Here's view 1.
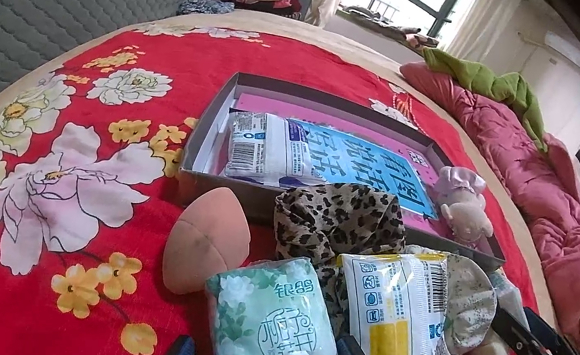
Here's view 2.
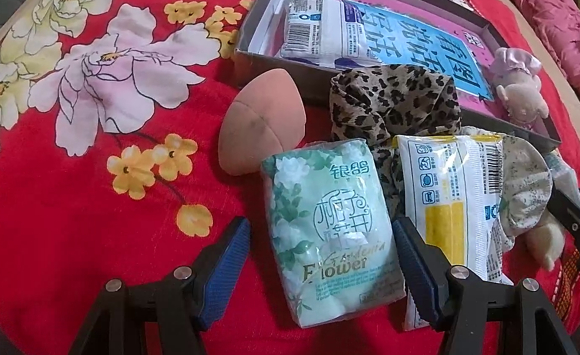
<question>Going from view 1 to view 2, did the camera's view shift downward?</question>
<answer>yes</answer>
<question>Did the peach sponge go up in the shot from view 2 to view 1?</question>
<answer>no</answer>
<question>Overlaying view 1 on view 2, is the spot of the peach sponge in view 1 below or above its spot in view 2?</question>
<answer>below</answer>
